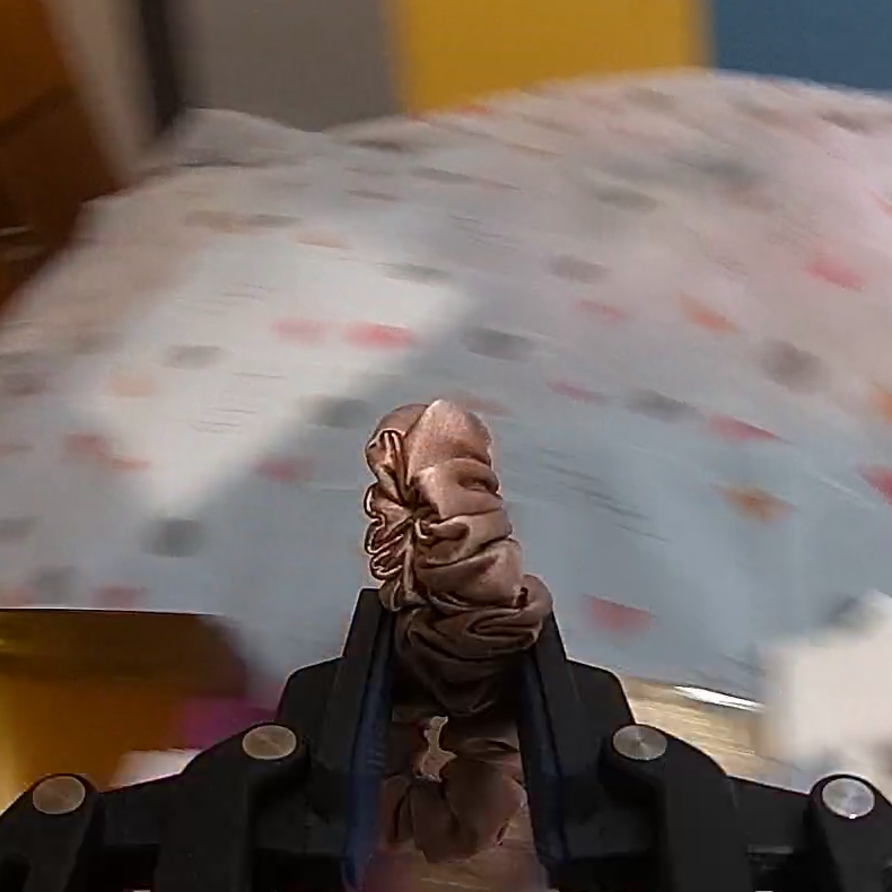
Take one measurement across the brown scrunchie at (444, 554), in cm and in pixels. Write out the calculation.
True size: about 2.2 cm
Edges: (394, 633), (541, 623)
Apparent size = sqrt((541 - 394)^2 + (633 - 623)^2) = 147 px
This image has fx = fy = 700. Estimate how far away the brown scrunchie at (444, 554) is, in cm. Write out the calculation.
Distance = focal length * true size / apparent size = 700 * 2.2 / 147 = 10.5 cm
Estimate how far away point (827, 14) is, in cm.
62.6
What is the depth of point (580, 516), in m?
0.391
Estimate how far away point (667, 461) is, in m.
0.408
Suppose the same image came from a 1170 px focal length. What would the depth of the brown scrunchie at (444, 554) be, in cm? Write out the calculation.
Distance = focal length * true size / apparent size = 1170 * 2.2 / 147 = 17.5 cm
